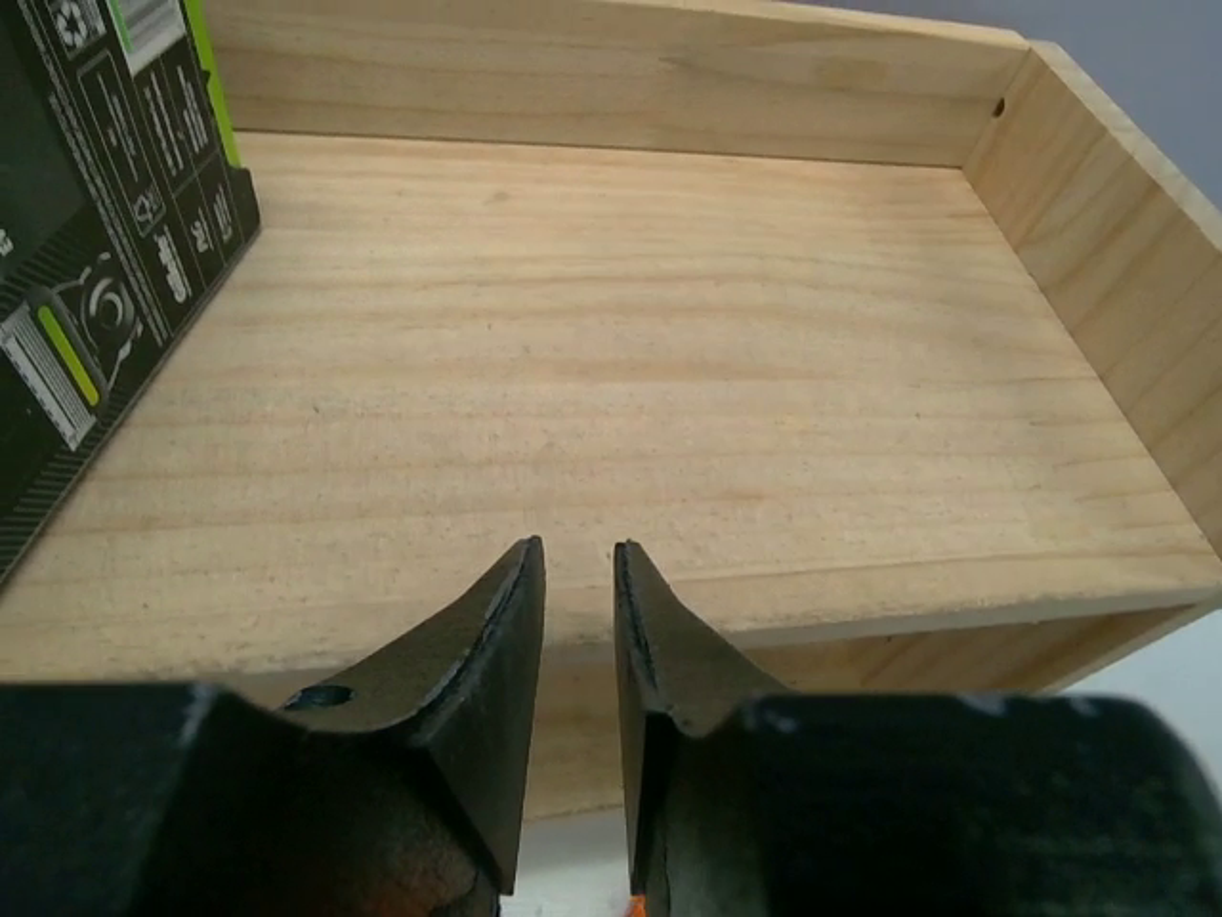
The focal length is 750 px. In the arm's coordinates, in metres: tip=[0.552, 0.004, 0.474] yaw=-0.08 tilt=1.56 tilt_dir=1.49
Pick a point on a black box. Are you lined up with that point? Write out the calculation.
Black box: at (128, 211)
Spot straight below the gripper: (565, 616)
Offset right in the image ≈ -0.106 m
Offset up in the image ≈ 0.066 m
Image right, in the arm's axes = (cos(yaw), sin(yaw)) = (cos(-0.08), sin(-0.08)) = (0.997, -0.080)
Image up, in the arm's axes = (-sin(yaw), cos(yaw)) = (0.080, 0.997)
Move = offset right * image right + offset up * image up = -0.106 * (0.997, -0.080) + 0.066 * (0.080, 0.997) = (-0.100, 0.074) m
New position = tip + move = (0.552, 0.004) + (-0.100, 0.074) = (0.452, 0.078) m
Length of the move = sqrt((-0.100)^2 + 0.074^2) = 0.124 m
Lined up (within 0.02 m)? 0.124 >= 0.02, so no
